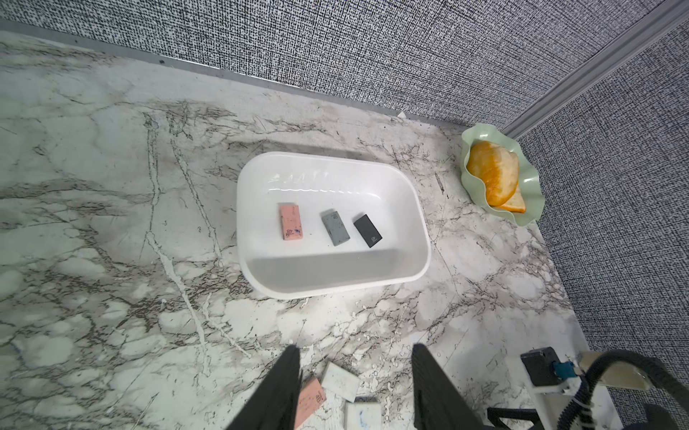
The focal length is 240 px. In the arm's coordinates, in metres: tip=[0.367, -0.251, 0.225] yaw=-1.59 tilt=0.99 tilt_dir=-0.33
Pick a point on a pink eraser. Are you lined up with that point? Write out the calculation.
Pink eraser: pixel (288, 209)
Going straight down, the gripper lands at: (272, 347)
Gap right in the image: about -0.002 m
Gap up in the image: about 0.153 m
Image right, in the arm's axes = (cos(yaw), sin(yaw)) = (cos(-1.59), sin(-1.59)) = (-0.019, -1.000)
Image up, in the arm's axes = (-sin(yaw), cos(yaw)) = (1.000, -0.019)
Move = gap right * image right + gap up * image up = -0.002 * (-0.019, -1.000) + 0.153 * (1.000, -0.019) = (0.153, -0.001) m
New position = tip + move = (0.367, -0.251) + (0.153, -0.001) = (0.520, -0.252) m
Length of the move = sqrt(0.153^2 + (-0.001)^2) = 0.153 m
Lined up (within 0.02 m)? 0.153 >= 0.02, so no
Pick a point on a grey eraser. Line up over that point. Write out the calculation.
Grey eraser: pixel (336, 229)
Going straight down, the gripper lands at: (272, 347)
Gap right in the image: about 0.065 m
Gap up in the image: about 0.138 m
Image right, in the arm's axes = (cos(yaw), sin(yaw)) = (cos(-1.59), sin(-1.59)) = (-0.019, -1.000)
Image up, in the arm's axes = (-sin(yaw), cos(yaw)) = (1.000, -0.019)
Move = gap right * image right + gap up * image up = 0.065 * (-0.019, -1.000) + 0.138 * (1.000, -0.019) = (0.137, -0.068) m
New position = tip + move = (0.367, -0.251) + (0.137, -0.068) = (0.504, -0.319) m
Length of the move = sqrt(0.137^2 + (-0.068)^2) = 0.153 m
Already lined up (within 0.02 m)? 0.153 >= 0.02, so no
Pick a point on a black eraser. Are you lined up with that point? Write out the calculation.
Black eraser: pixel (364, 226)
Going straight down, the gripper lands at: (272, 347)
Gap right in the image: about 0.111 m
Gap up in the image: about 0.151 m
Image right, in the arm's axes = (cos(yaw), sin(yaw)) = (cos(-1.59), sin(-1.59)) = (-0.019, -1.000)
Image up, in the arm's axes = (-sin(yaw), cos(yaw)) = (1.000, -0.019)
Move = gap right * image right + gap up * image up = 0.111 * (-0.019, -1.000) + 0.151 * (1.000, -0.019) = (0.149, -0.114) m
New position = tip + move = (0.367, -0.251) + (0.149, -0.114) = (0.516, -0.365) m
Length of the move = sqrt(0.149^2 + (-0.114)^2) = 0.188 m
Lined up (within 0.02 m)? 0.188 >= 0.02, so no
